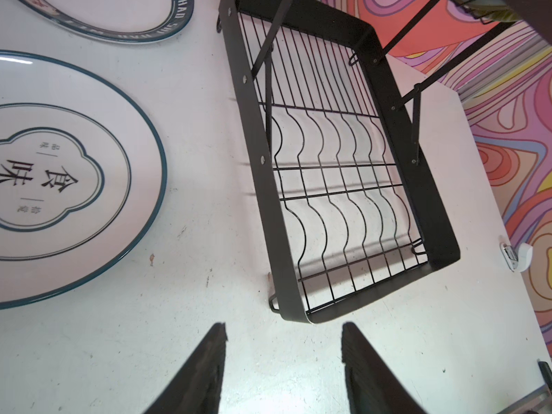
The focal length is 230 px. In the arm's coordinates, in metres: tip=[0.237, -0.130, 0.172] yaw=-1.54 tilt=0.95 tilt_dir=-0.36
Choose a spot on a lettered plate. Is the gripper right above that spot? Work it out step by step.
Lettered plate: pixel (58, 160)
Spot straight below the gripper: (204, 320)
Gap right in the picture ~ -0.144 m
Gap up in the picture ~ 0.129 m
Picture right, in the arm's axes = (cos(yaw), sin(yaw)) = (cos(-1.54), sin(-1.54)) = (0.031, -1.000)
Picture up, in the arm's axes = (-sin(yaw), cos(yaw)) = (1.000, 0.031)
Move = gap right * picture right + gap up * picture up = -0.144 * (0.031, -1.000) + 0.129 * (1.000, 0.031) = (0.125, 0.148) m
Target = tip + move = (0.237, -0.130) + (0.125, 0.148) = (0.362, 0.018) m
Distance to move = sqrt(0.125**2 + 0.148**2) = 0.194 m
Lined up (within 0.02 m)? 0.194 >= 0.02, so no
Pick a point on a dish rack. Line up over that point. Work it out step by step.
Dish rack: pixel (359, 232)
Spot straight below the gripper: (204, 320)
Gap right in the picture ~ 0.199 m
Gap up in the picture ~ 0.102 m
Picture right, in the arm's axes = (cos(yaw), sin(yaw)) = (cos(-1.54), sin(-1.54)) = (0.031, -1.000)
Picture up, in the arm's axes = (-sin(yaw), cos(yaw)) = (1.000, 0.031)
Move = gap right * picture right + gap up * picture up = 0.199 * (0.031, -1.000) + 0.102 * (1.000, 0.031) = (0.108, -0.196) m
Target = tip + move = (0.237, -0.130) + (0.108, -0.196) = (0.345, -0.326) m
Distance to move = sqrt(0.108**2 + (-0.196)**2) = 0.224 m
Already lined up (within 0.02 m)? 0.224 >= 0.02, so no
